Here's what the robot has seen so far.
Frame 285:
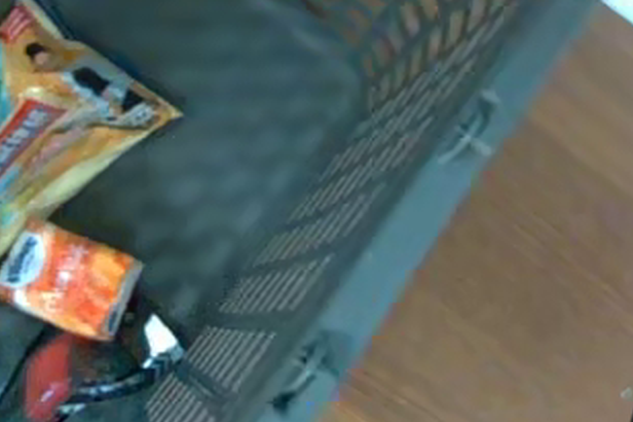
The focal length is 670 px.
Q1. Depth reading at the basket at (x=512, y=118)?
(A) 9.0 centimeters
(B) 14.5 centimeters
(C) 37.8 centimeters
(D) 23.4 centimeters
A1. D

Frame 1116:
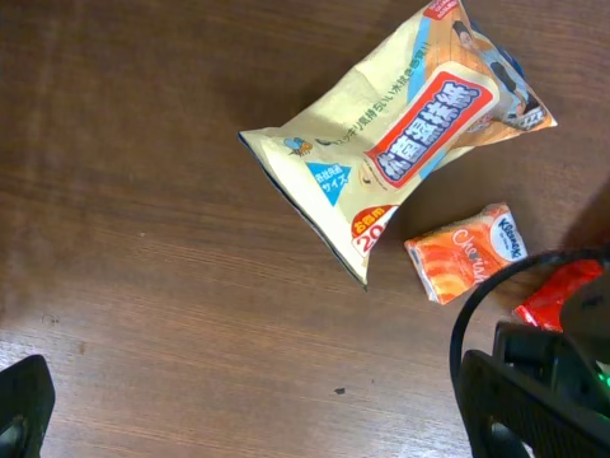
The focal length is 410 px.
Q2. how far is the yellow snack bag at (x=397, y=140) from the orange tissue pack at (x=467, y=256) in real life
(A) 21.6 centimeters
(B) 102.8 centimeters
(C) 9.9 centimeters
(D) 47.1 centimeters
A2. C

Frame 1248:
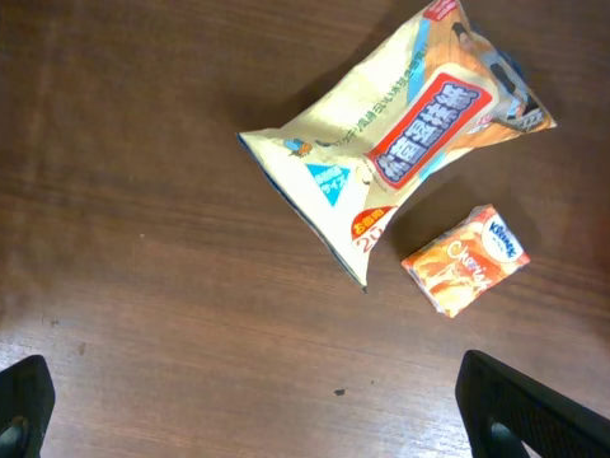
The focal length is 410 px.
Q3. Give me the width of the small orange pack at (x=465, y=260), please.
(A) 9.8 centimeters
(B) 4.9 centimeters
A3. B

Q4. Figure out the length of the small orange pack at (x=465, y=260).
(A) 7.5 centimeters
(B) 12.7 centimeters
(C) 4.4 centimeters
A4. A

